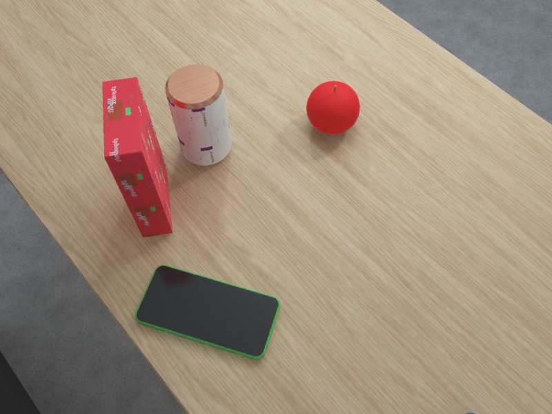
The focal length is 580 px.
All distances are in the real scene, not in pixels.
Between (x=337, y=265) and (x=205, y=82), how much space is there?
0.259 m

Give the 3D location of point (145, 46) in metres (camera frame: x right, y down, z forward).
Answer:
(-0.192, -0.236, 0.855)

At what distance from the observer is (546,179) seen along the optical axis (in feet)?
2.396

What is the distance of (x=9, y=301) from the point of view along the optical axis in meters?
1.507

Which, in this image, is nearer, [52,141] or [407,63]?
[52,141]

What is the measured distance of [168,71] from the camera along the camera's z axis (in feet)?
2.725

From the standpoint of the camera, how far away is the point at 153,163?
624mm

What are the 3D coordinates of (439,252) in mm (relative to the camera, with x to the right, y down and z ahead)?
(192, 53, 684)

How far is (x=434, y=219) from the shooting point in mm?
705

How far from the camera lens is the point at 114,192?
73.2 cm

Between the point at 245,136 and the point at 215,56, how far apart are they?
0.152m

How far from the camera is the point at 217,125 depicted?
2.258 feet

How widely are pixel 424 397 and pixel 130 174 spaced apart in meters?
0.377

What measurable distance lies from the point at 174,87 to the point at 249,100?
0.542 feet

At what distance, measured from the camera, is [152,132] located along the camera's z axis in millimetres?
653

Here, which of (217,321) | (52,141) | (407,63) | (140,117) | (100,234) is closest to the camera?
(140,117)

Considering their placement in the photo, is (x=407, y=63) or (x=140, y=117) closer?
(x=140, y=117)

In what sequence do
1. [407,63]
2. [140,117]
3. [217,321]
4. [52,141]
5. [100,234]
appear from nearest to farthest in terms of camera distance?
[140,117], [217,321], [100,234], [52,141], [407,63]

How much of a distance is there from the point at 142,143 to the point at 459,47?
5.274 feet

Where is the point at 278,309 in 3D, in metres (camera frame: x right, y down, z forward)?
(0.003, 0.113, 0.645)

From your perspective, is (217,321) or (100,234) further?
(100,234)

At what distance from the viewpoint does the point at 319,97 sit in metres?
0.726

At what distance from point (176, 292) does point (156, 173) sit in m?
0.135
